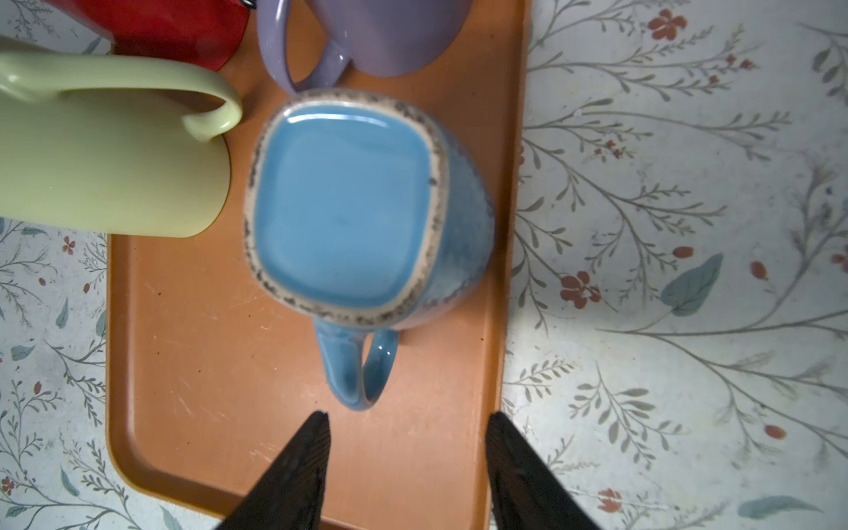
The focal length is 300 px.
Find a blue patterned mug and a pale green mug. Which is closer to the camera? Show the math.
Blue patterned mug: pixel (369, 214), depth: about 6.8 cm
Pale green mug: pixel (113, 162), depth: about 13.5 cm
Compare the depths: 6.8 < 13.5
Closer: blue patterned mug
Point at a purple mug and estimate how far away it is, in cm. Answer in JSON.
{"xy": [387, 35], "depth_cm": 13.7}
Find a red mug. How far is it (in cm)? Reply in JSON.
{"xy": [181, 30], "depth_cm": 16.6}
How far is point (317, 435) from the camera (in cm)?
8.8
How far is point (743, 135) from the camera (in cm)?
13.8
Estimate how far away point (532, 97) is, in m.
0.157
